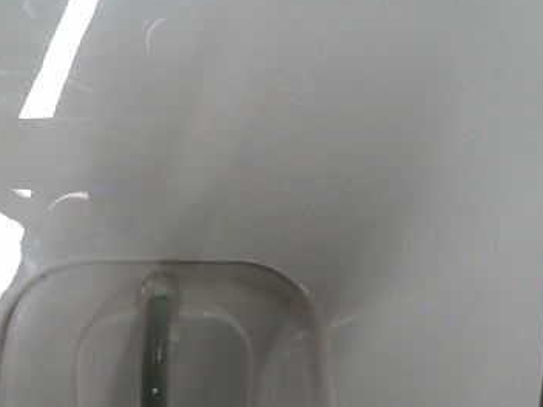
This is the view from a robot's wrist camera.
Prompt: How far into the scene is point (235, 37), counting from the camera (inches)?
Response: 6.8 in

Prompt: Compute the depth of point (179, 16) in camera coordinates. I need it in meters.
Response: 0.167 m

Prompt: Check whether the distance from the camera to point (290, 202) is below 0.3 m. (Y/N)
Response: Y

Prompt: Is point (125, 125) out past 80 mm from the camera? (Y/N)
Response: Y

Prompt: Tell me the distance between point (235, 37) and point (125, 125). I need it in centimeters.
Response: 3.9 cm

